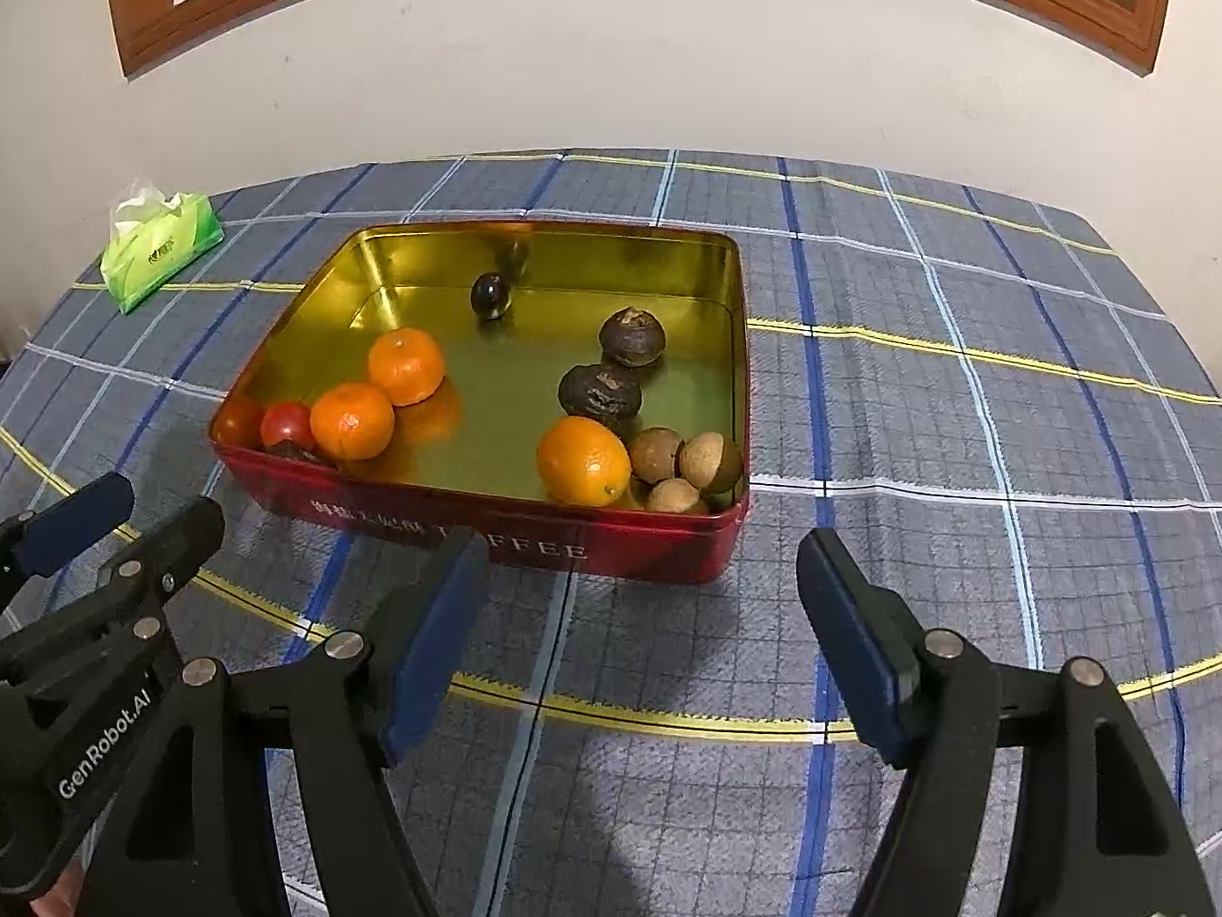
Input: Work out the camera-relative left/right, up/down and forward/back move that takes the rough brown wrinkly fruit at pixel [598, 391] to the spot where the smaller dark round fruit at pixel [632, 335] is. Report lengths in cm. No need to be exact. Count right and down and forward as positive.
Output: (1, -3, 4)
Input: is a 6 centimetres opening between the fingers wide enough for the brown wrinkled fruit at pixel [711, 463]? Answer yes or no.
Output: yes
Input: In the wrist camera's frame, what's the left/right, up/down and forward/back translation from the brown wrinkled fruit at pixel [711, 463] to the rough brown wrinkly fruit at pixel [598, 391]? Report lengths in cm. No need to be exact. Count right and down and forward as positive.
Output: (-4, -3, 3)
